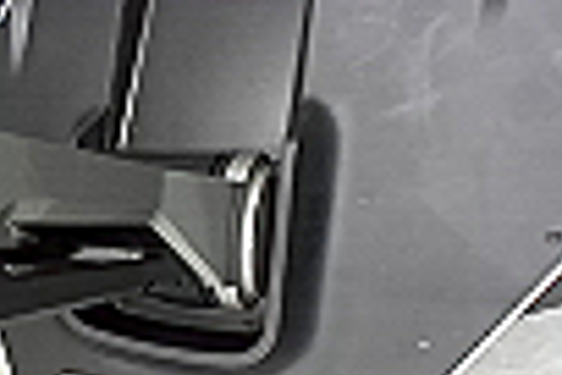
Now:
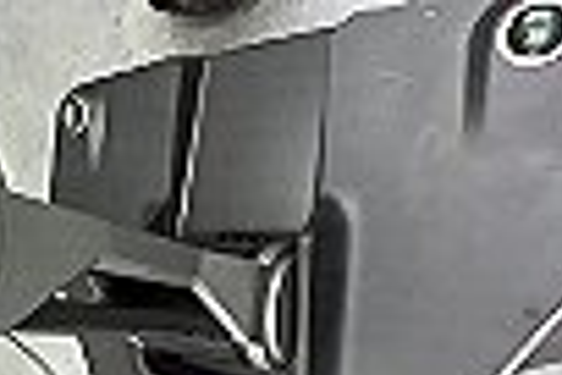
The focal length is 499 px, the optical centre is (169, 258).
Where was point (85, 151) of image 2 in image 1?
[3, 48]
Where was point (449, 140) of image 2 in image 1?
[463, 33]
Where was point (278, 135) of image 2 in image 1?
[247, 36]
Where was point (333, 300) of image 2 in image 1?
[314, 227]
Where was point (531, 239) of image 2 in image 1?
[559, 151]
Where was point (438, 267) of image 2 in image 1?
[444, 186]
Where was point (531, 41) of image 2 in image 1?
out of view
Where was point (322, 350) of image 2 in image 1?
[297, 288]
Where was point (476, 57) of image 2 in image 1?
out of view
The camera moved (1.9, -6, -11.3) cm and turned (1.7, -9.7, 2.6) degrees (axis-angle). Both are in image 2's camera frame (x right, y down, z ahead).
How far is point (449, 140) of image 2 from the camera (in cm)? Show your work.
Match in image 1: (463, 33)
Lens distortion: small
With the camera's turn undone = (463, 33) rotated by (-1.7, 9.7, -2.6) degrees = (573, 7)
Parallax in y = 7 − 140 = -133 px
Pixels from centre = 7 − 258 = -251 px
Depth = (focal length × move down − pixels from centre × move ahead) / parallax = (499 × (-6) − (-251) × (-11.3)) / (-133) = (-2994 − 2836.3) / (-133) = -5830.3 / (-133) = 43.8 cm
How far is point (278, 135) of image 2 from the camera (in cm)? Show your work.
Match in image 1: (247, 36)
Lens distortion: small
With the camera's turn undone = (247, 36) rotated by (-1.7, 9.7, -2.6) degrees = (325, 40)
Parallax in y = 40 − 135 = -95 px
Pixels from centre = 40 − 258 = -218 px
Depth = (focal length × move down − pixels from centre × move ahead) / parallax = (499 × (-6) − (-218) × (-11.3)) / (-95) = (-2994 − 2463.4) / (-95) = -5457.4 / (-95) = 57.4 cm
